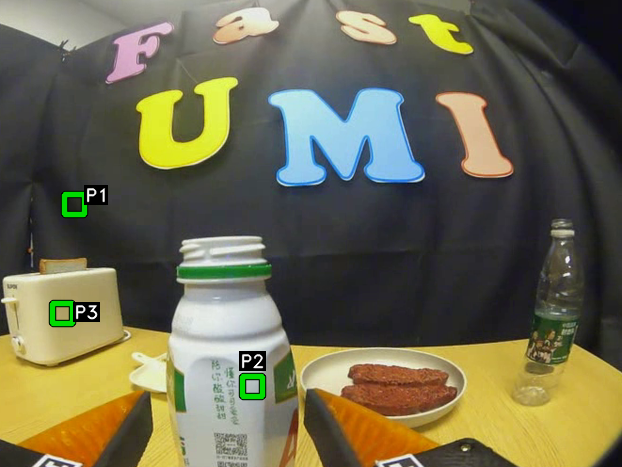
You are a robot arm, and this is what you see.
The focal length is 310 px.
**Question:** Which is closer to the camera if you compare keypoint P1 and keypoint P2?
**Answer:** keypoint P2

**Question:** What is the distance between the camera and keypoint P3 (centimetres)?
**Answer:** 37.6

